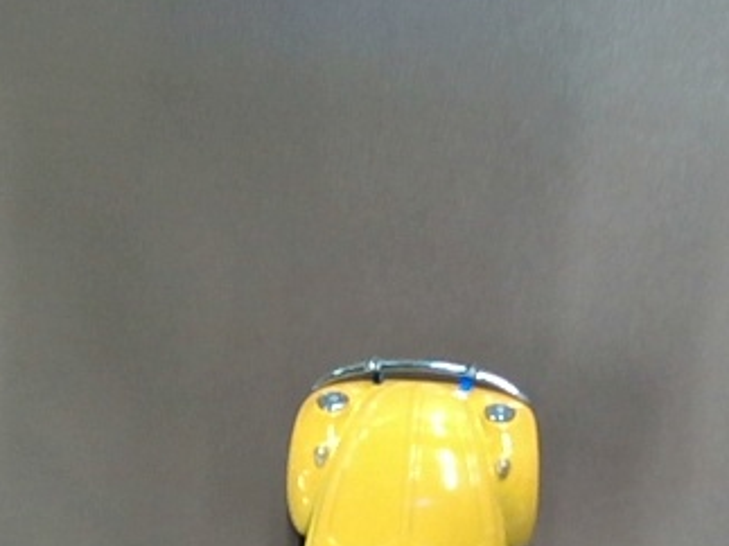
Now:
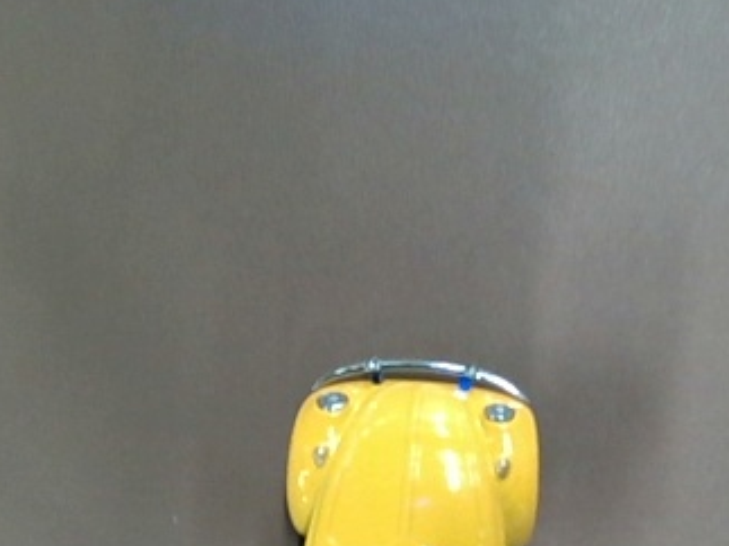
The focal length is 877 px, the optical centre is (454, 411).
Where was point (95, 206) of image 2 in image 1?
[87, 524]
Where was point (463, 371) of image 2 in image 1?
moved
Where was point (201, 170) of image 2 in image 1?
[187, 491]
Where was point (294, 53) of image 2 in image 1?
[272, 381]
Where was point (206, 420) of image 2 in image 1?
out of view
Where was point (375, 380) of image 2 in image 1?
moved
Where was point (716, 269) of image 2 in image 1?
out of view
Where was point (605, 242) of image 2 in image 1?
out of view
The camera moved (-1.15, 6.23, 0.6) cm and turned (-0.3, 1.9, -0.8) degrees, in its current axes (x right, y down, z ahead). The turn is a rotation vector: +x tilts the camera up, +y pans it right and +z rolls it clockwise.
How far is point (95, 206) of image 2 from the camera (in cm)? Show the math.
Match in image 1: (87, 524)
Lens distortion: small
With the camera's turn undone = (87, 524) rotated by (0.3, -1.9, 0.8) degrees = (51, 516)
Parallax in y = 516 - 206 = 310 px
Pixels from centre = 516 - 411 = 105 px
Depth = (focal length * move down - pixels from centre * move ahead) / parallax = (877 * 6.23 - 105 * 0.6) / 310 = (5463.71 - 63) / 310 = 5400.71 / 310 = 17.4 cm
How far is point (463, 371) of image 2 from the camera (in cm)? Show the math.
Match in image 1: it moved, so can't triangulate
Depth: about 17.1 cm
